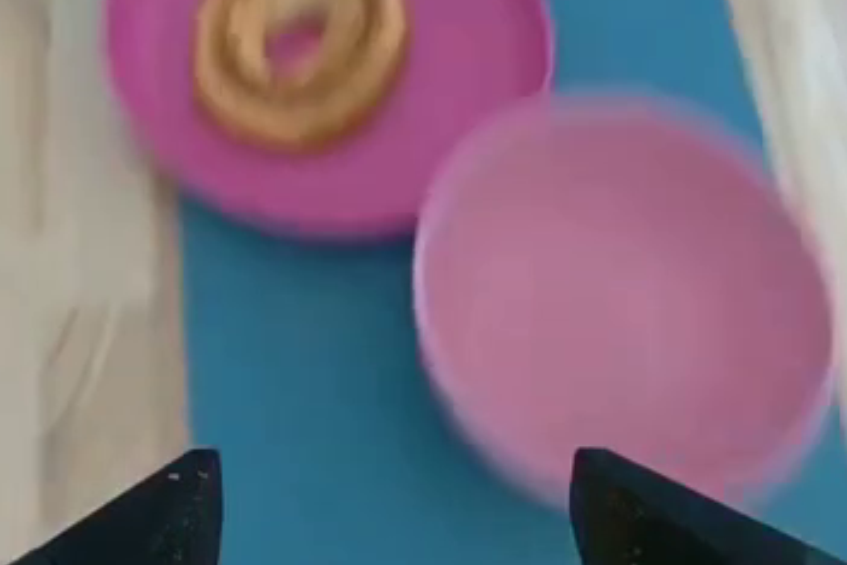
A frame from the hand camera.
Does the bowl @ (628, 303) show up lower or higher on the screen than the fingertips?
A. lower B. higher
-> B
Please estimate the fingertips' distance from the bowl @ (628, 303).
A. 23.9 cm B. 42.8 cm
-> A
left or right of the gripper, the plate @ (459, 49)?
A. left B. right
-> B
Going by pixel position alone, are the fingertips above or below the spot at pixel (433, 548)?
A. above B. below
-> A
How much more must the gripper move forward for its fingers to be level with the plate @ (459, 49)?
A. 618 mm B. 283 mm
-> B
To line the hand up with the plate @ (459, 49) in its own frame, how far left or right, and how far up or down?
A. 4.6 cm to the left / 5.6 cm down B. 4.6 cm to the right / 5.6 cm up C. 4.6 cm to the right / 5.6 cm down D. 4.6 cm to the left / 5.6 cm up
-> B
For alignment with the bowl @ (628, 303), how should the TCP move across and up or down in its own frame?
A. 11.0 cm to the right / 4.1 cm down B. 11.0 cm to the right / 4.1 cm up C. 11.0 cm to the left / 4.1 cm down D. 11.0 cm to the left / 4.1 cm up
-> A
